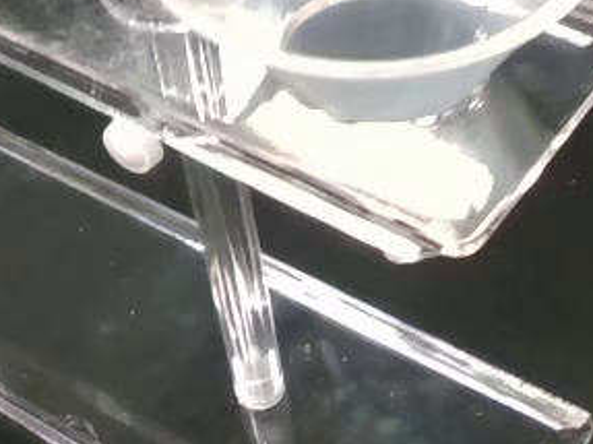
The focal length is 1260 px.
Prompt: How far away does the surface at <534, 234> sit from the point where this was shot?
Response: Roughly 45.3 centimeters.

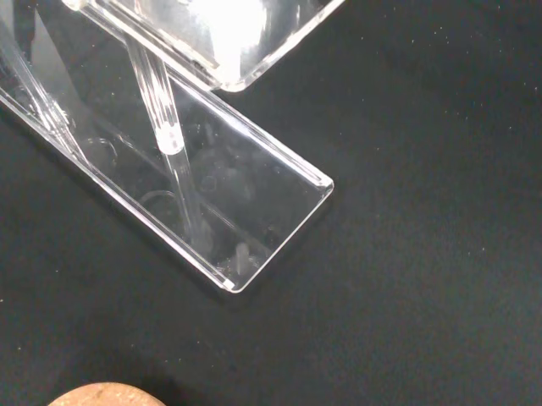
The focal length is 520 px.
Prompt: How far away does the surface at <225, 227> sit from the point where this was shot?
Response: Roughly 31.2 centimeters.

